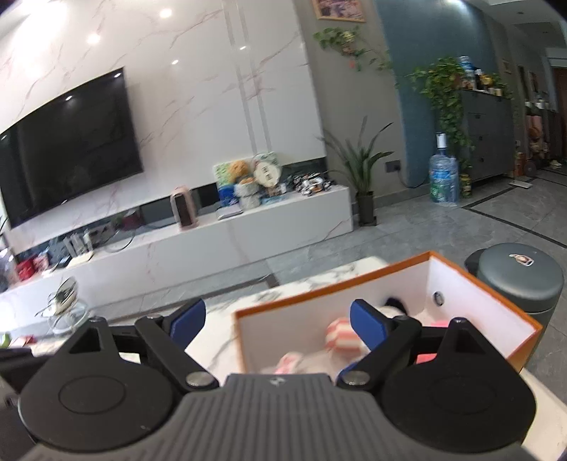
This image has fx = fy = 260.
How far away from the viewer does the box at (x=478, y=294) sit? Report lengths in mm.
Approximately 262 mm.
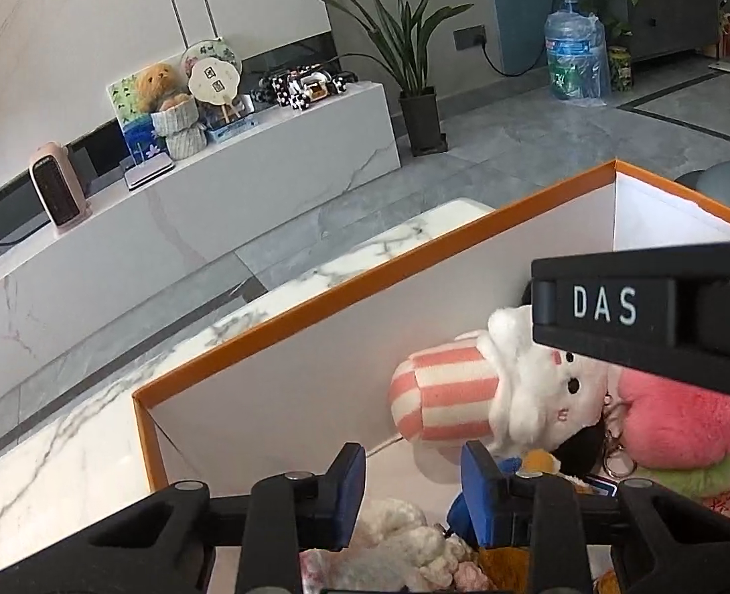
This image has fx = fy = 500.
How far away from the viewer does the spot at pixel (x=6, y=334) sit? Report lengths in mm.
Approximately 1172 mm.
